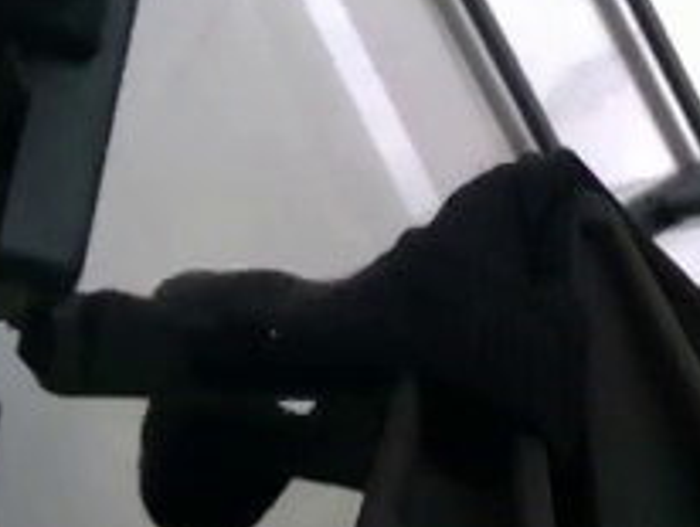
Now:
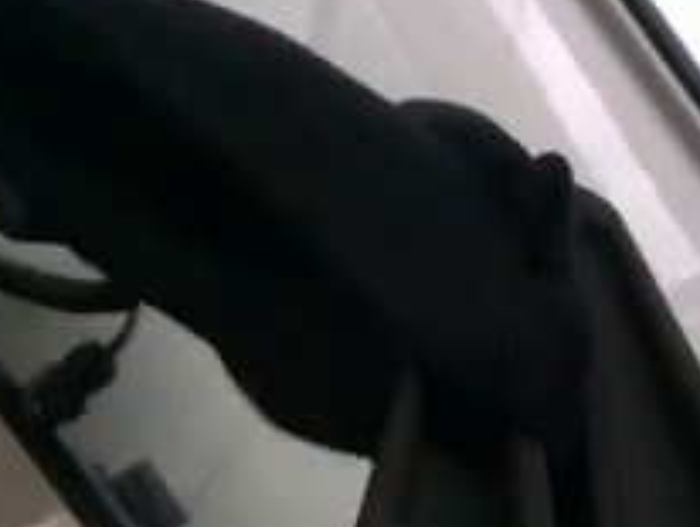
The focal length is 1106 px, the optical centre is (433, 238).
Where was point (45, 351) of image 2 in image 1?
out of view
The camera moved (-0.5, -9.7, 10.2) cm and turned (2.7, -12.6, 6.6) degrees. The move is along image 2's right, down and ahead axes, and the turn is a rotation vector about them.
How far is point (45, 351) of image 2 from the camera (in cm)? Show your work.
In image 1: out of view, so can't triangulate
Estimated depth: about 76.7 cm
